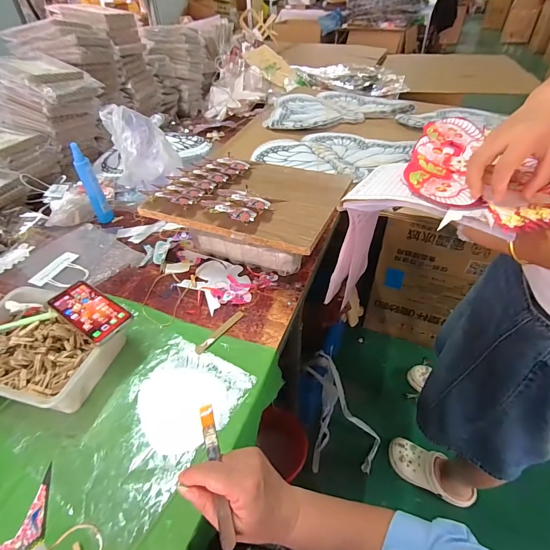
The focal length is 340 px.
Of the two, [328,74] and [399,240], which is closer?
[399,240]

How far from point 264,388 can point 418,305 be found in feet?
3.090

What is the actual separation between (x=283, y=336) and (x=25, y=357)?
46.4 cm

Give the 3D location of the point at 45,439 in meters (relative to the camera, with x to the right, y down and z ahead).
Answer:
(-0.355, 0.254, 0.523)

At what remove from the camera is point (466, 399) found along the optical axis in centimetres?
64.7

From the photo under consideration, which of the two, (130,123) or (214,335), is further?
(130,123)

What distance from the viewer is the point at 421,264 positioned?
1187 mm

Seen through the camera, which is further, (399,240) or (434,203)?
(399,240)

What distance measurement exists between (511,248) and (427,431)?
0.522m

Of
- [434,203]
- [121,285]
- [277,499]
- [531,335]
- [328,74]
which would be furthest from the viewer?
[328,74]

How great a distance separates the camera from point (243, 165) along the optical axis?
2.742ft

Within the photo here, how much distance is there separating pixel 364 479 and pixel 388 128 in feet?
4.399

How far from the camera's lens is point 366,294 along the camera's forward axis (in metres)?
1.339

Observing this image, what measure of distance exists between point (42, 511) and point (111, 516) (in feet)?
0.510

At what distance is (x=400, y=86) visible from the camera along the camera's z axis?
1893mm

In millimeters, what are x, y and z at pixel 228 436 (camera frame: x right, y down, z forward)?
(-70, 246, 514)

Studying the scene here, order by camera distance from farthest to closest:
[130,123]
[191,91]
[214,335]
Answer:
1. [191,91]
2. [130,123]
3. [214,335]

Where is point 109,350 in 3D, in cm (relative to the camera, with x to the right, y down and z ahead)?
(-29.3, 13.3, 59.7)

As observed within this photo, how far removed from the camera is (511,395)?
548 mm

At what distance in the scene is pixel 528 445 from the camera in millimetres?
605

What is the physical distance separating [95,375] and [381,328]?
3.878ft

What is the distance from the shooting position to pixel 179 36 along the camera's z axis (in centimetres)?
159.7

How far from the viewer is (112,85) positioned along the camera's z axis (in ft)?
4.223
